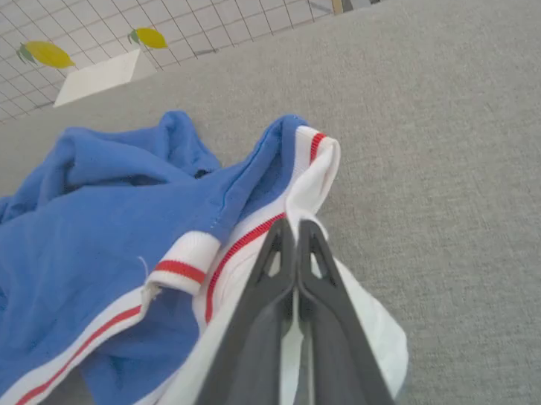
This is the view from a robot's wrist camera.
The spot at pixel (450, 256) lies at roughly 18 cm from the camera.
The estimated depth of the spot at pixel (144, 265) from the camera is 17 cm.
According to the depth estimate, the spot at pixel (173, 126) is 27 cm from the camera.
